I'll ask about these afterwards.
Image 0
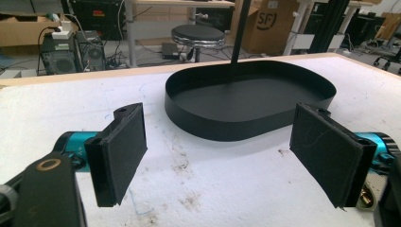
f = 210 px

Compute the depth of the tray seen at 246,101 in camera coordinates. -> 13.2 inches
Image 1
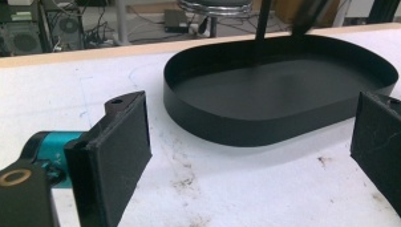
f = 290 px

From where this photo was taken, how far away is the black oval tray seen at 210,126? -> 9.8 inches
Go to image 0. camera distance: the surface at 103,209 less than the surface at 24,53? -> yes
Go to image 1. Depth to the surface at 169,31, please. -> 85.6 inches
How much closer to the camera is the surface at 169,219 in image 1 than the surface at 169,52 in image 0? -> 78.9 inches
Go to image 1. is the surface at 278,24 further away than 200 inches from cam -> no
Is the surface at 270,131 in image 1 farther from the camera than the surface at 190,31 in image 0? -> no
